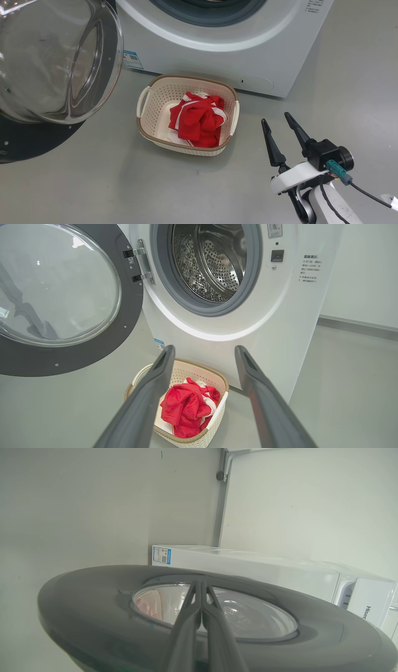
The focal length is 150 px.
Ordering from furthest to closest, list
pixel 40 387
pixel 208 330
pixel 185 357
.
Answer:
pixel 40 387
pixel 185 357
pixel 208 330

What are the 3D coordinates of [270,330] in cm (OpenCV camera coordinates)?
(18.0, -4.6, 37.3)

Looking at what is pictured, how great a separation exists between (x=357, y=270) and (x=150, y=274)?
899 mm

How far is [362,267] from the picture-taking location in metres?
0.618

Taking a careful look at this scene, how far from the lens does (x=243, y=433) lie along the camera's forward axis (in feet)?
1.604

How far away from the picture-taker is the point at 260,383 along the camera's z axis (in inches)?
3.23

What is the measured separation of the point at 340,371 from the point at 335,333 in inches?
12.28

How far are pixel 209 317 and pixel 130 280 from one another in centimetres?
27.9

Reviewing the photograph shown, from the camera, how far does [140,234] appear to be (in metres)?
0.457

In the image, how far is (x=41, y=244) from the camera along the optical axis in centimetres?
29.3

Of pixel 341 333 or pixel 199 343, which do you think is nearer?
pixel 199 343

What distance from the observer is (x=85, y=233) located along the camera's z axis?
35.9 cm

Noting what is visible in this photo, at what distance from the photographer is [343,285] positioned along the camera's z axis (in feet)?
2.275

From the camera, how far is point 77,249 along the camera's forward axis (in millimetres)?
338

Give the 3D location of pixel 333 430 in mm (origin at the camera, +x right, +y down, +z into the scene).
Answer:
(422, 259, 449)

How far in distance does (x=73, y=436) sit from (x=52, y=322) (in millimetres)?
450

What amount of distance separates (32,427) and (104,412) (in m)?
0.300

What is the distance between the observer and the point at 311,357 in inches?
27.57

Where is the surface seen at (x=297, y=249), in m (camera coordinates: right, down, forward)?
(0.179, -0.177, 0.262)

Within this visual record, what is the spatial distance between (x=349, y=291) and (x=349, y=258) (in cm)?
15.1

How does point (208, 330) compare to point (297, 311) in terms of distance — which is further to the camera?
point (208, 330)

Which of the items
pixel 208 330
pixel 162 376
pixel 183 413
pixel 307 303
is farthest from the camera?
pixel 208 330

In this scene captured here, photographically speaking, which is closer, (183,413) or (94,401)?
(183,413)
